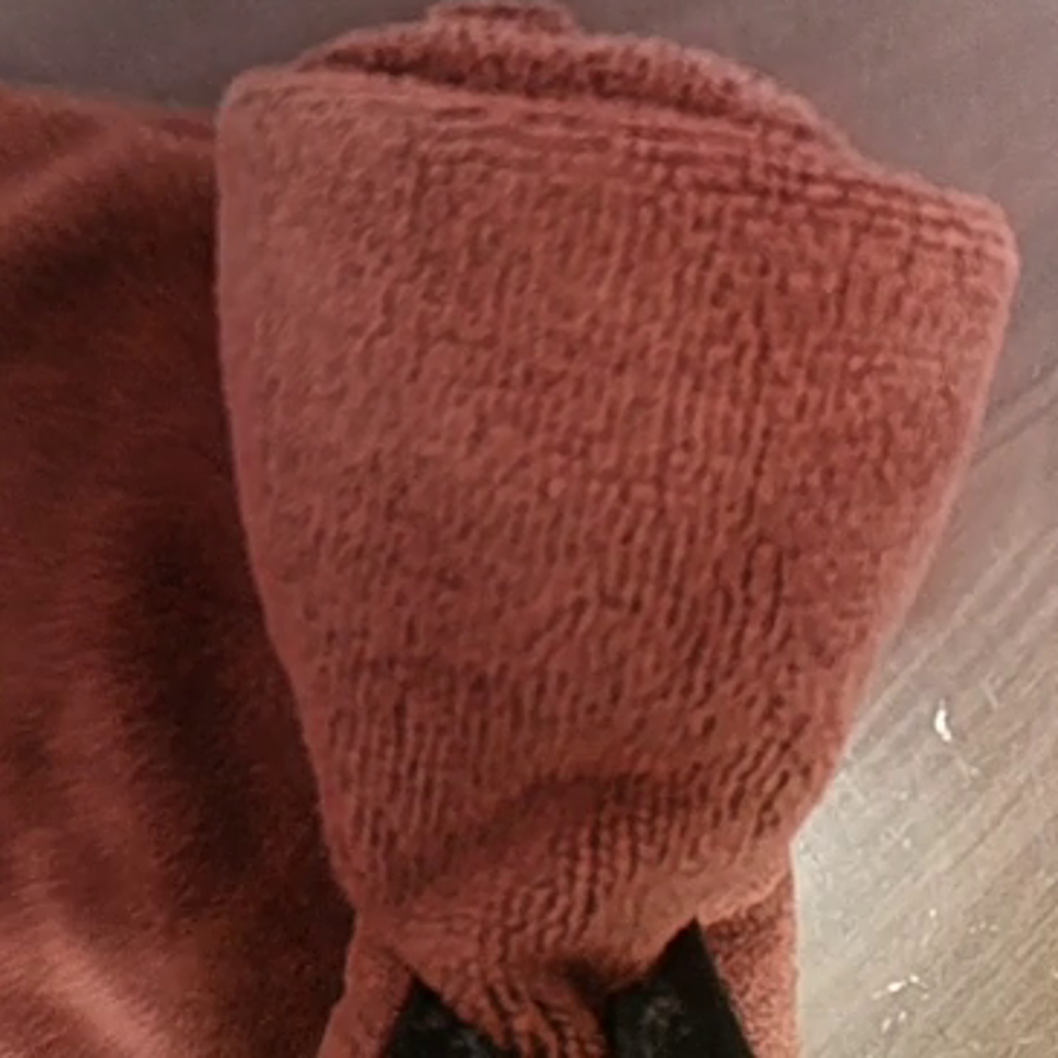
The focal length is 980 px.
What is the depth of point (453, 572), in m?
0.06
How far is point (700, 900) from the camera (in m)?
0.07
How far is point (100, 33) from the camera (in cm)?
13.0
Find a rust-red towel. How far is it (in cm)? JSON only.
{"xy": [607, 369], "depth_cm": 6.1}
